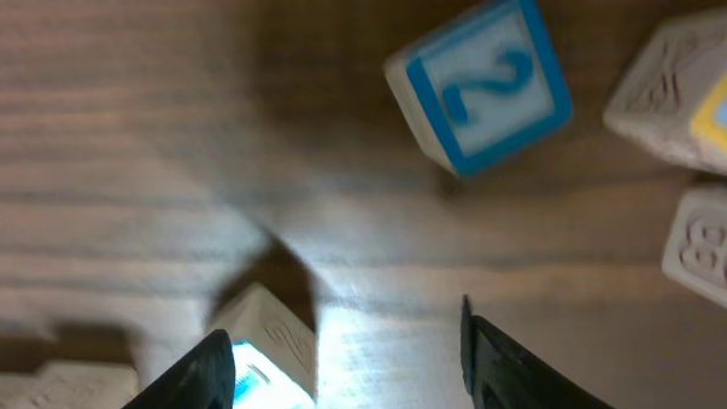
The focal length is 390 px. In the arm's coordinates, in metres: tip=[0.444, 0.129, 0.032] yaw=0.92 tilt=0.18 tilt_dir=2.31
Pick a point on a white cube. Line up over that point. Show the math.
White cube: at (696, 247)
Spot straight below the gripper: (333, 289)
Offset right in the image ≈ 0.112 m
Offset up in the image ≈ 0.019 m
Image right, in the arm's axes = (cos(yaw), sin(yaw)) = (cos(0.92), sin(0.92)) = (0.606, 0.796)
Image up, in the arm's axes = (-sin(yaw), cos(yaw)) = (-0.796, 0.606)
Move = offset right · image right + offset up · image up = 0.112 · (0.606, 0.796) + 0.019 · (-0.796, 0.606) = (0.053, 0.101) m
Target = tip + move = (0.444, 0.129) + (0.053, 0.101) = (0.497, 0.230) m
Length of the move = √(0.053² + 0.101²) = 0.114 m
Lined up before moving (within 0.02 m)? 0.114 ≥ 0.02, so no
